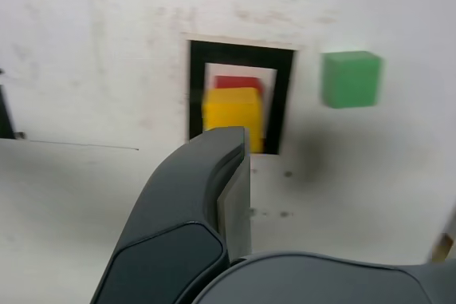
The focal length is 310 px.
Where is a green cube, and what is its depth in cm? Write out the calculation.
Location: (349, 73)
Edge pixels: (322, 79), (379, 79)
Size in the image = 379 - 322 = 57 px
Physical size: about 4.9 cm
Distance = focal length * physical size / size in the image = 310 * 4.9 / 57 = 26.6 cm
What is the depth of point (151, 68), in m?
0.283
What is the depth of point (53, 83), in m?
0.287
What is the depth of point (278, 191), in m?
0.351
